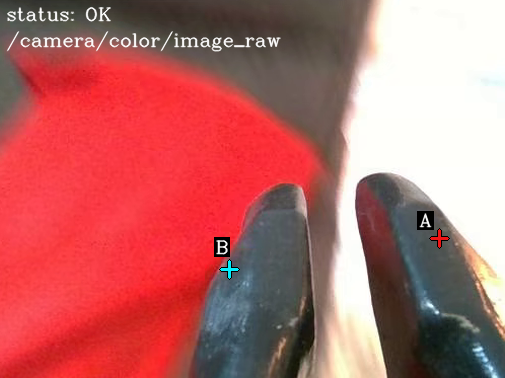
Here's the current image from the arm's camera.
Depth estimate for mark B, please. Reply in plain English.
The depth of mark B is 64 mm.
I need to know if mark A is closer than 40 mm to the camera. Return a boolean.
False
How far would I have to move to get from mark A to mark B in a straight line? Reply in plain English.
distance from mark A to mark B is roughly 33 mm
